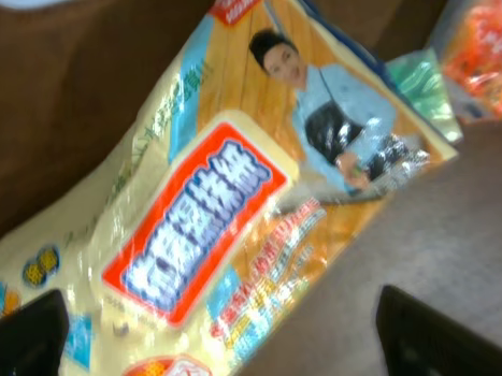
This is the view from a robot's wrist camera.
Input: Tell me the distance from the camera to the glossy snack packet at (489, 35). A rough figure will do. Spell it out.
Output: One hundred eighty-four millimetres.
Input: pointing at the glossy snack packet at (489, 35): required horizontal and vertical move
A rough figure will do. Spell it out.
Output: One hundred forty-two millimetres right, sixty-two millimetres up.
